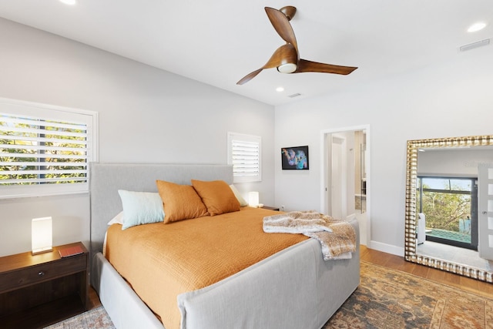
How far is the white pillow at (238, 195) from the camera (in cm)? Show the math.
Opposite edges: (232, 184), (244, 206)
Actual size ≈ 40.7 cm
Size in the image = √((244 − 232)² + (206 − 184)²) = 25 px
Focal length ≈ 230 px
Distance = focal length × actual size / size in the image = 230 × 40.7 / 25 = 374.4 cm
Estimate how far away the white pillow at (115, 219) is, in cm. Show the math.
Opposite edges: (107, 224), (122, 211)
Actual size ≈ 22.4 cm
Size in the image = √((122 − 107)² + (224 − 211)²) = 20 px
Distance = focal length × actual size / size in the image = 230 × 22.4 / 20 = 257.6 cm
